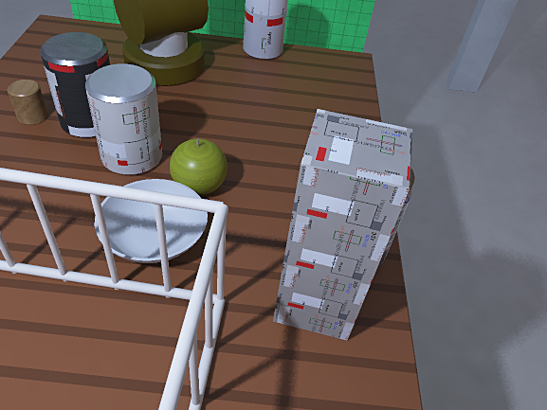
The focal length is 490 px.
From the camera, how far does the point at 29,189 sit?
15.17 inches

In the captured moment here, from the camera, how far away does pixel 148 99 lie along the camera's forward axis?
52.6 centimetres

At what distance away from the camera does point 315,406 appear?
16.29 inches

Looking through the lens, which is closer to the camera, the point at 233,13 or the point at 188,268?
the point at 188,268

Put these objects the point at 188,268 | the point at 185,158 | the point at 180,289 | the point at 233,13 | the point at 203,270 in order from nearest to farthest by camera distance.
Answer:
the point at 203,270, the point at 180,289, the point at 188,268, the point at 185,158, the point at 233,13

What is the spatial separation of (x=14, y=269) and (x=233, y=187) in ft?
0.813

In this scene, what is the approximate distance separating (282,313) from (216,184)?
17.4 cm

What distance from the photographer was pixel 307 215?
0.354m

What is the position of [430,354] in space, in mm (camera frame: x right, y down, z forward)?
(383, 365, 1190)

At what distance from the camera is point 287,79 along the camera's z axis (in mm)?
766

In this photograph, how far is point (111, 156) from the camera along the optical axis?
1.848ft

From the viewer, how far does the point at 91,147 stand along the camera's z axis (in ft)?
2.016

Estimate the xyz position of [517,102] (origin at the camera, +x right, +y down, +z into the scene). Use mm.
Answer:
(1007, -423, 2027)

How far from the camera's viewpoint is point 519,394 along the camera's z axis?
1140mm

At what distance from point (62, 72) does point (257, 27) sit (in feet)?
1.054

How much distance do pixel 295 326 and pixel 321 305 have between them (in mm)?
48

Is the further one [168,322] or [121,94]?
[121,94]
